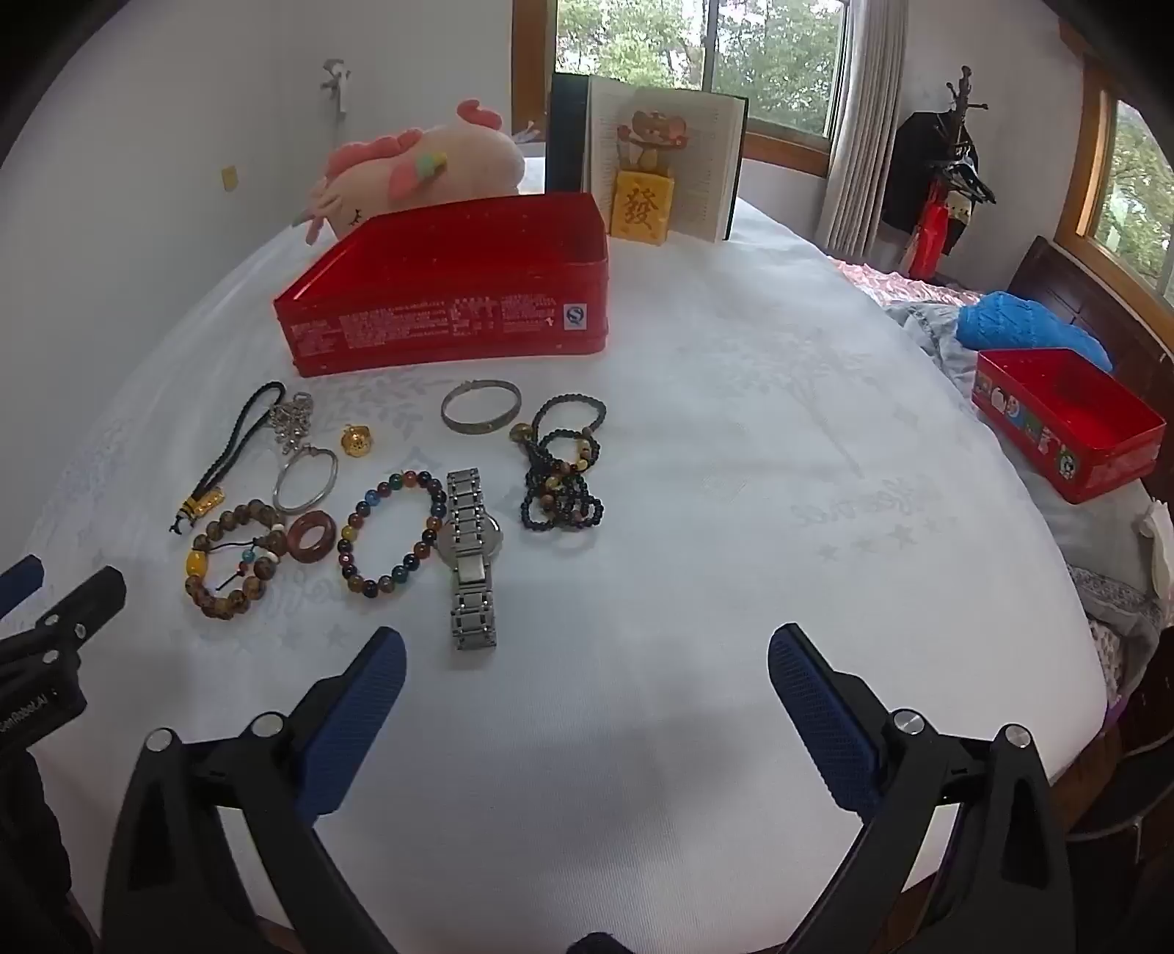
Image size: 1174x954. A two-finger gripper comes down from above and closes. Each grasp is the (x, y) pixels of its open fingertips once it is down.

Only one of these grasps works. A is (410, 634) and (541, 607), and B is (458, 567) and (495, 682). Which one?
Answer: A

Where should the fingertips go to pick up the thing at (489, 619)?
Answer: [[413, 633], [539, 618]]

